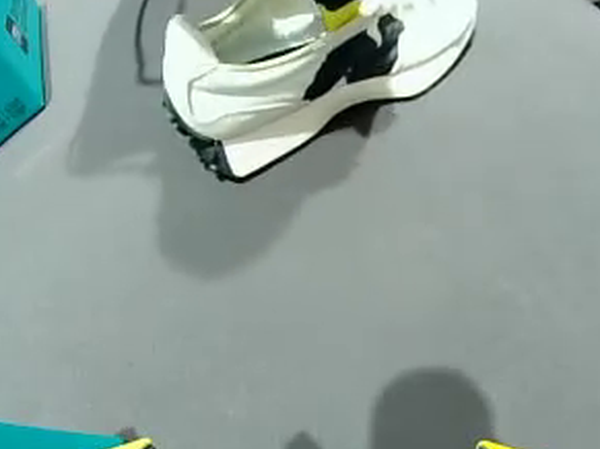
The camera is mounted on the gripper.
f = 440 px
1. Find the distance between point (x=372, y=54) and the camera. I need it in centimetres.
Roughly 30.7 centimetres
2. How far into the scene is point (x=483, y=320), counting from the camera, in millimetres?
Roughly 252 millimetres
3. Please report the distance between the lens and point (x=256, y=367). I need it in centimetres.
Roughly 26.5 centimetres
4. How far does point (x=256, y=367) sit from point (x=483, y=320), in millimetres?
Roughly 147 millimetres
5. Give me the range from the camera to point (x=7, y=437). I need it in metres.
Roughly 0.157 metres
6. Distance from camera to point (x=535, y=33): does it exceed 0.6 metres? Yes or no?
No
